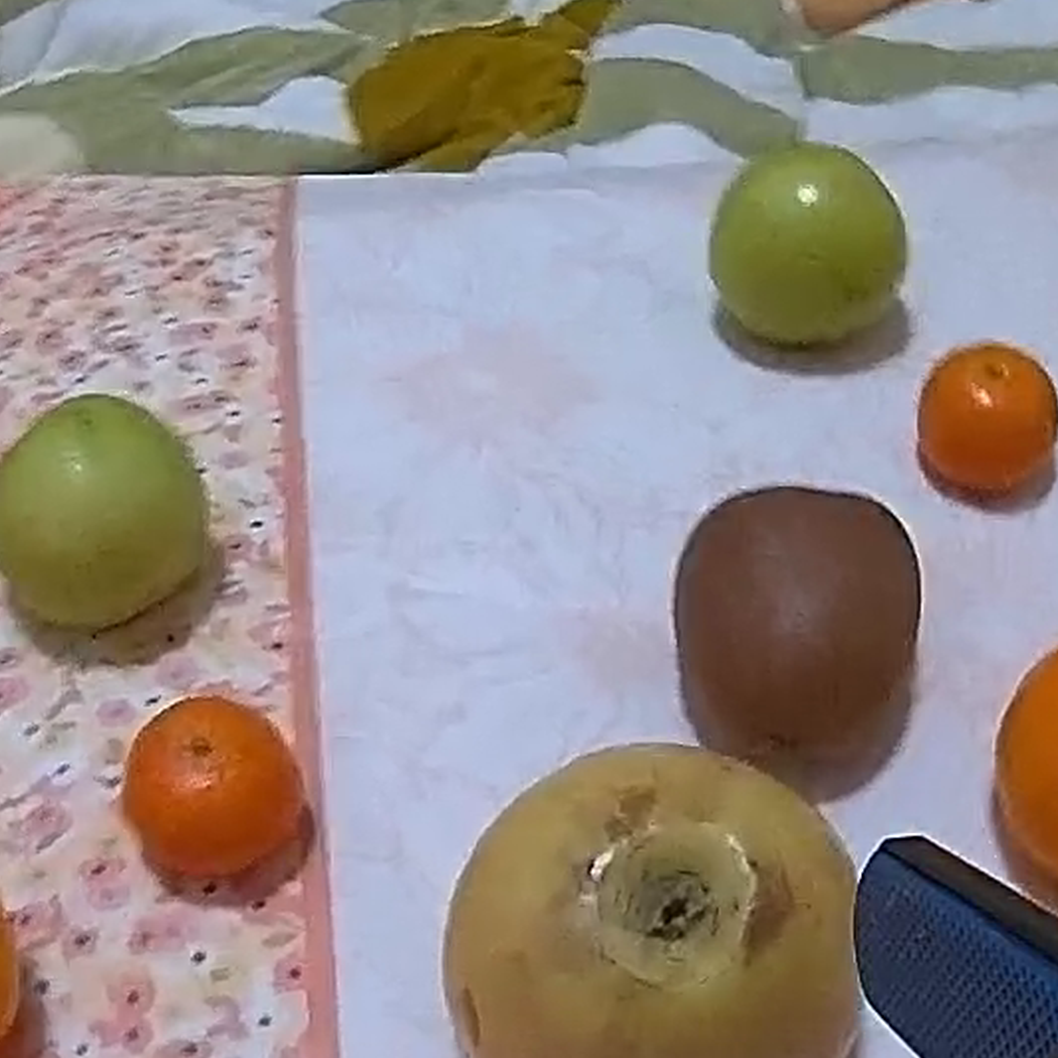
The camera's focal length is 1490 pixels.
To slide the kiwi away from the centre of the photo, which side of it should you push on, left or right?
Left.
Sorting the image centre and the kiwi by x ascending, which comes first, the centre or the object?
The centre.
